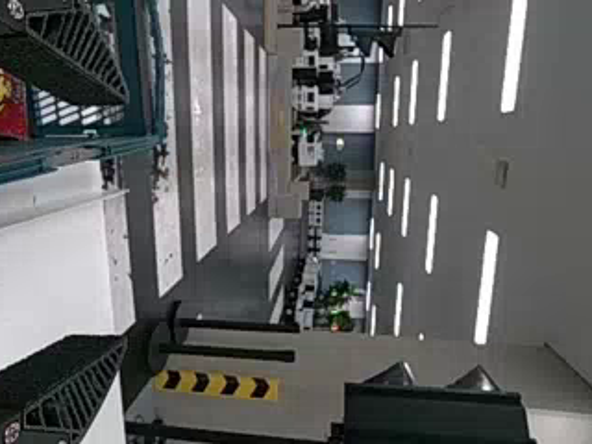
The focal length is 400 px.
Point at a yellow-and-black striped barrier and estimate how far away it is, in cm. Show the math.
Pixel: (180, 382)
Edge pixels: (156, 379), (277, 390)
Size in pixels = sqrt((277 - 156)^2 + (390 - 379)^2) = 121 px
Actual size: about 77.0 cm
Distance from the camera = focal length * actual size / size in pixels = 400 * 77.0 / 121 = 254.5 cm
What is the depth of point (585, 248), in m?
2.533
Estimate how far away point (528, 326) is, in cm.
318.7
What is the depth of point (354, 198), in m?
12.372
